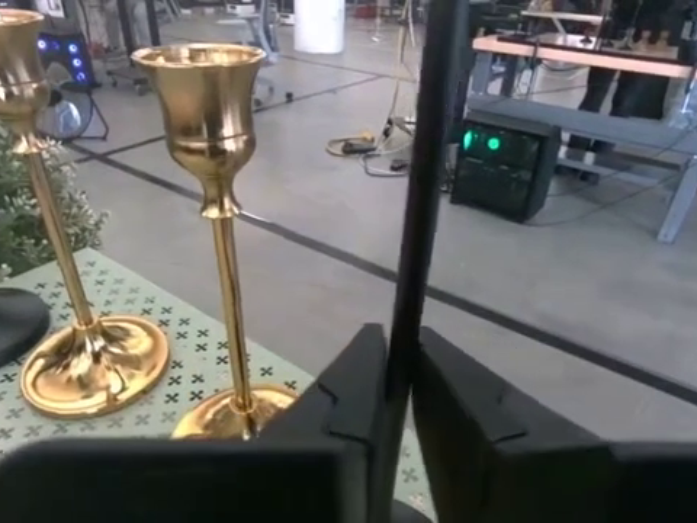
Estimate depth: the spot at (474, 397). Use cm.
~7.0 cm
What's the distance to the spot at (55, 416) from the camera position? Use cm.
~20.8 cm
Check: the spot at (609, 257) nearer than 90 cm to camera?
no
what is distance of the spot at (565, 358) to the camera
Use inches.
~61.6 in
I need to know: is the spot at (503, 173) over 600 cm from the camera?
no
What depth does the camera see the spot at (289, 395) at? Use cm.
~21.1 cm
